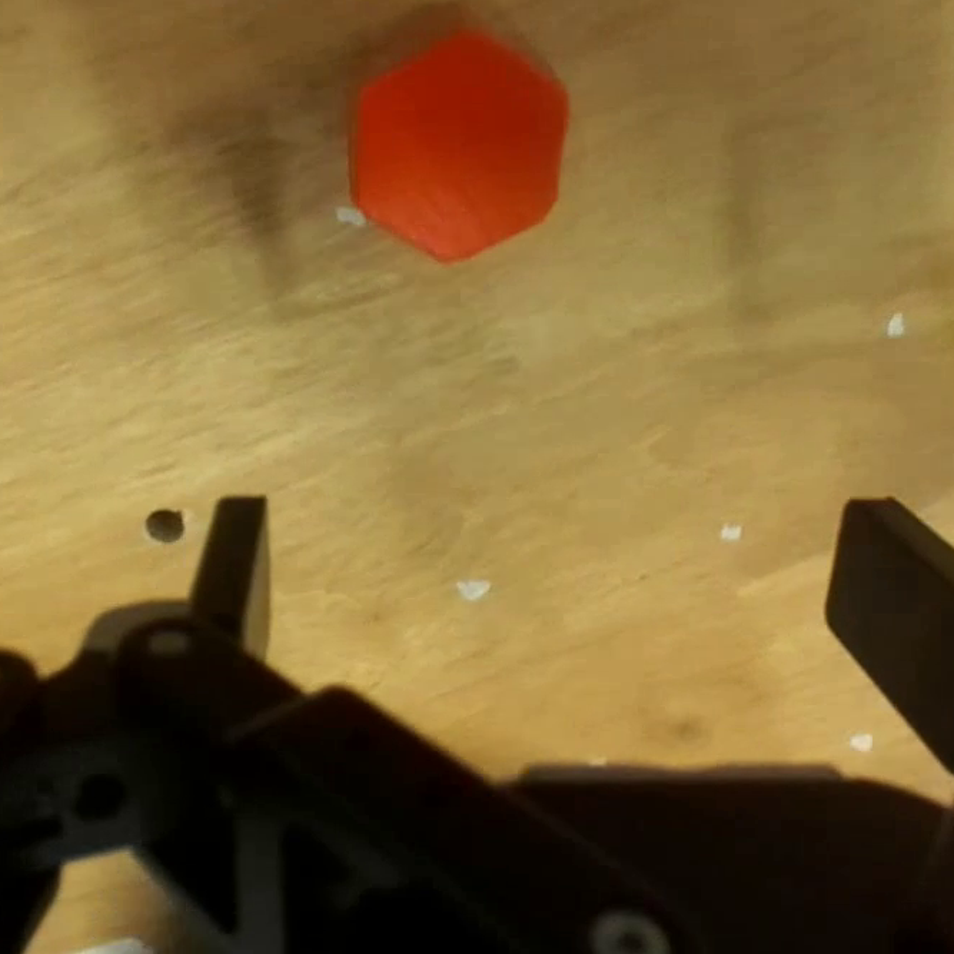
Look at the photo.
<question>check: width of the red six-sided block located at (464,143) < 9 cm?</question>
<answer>yes</answer>
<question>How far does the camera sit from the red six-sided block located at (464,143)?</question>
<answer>17.5 cm.</answer>
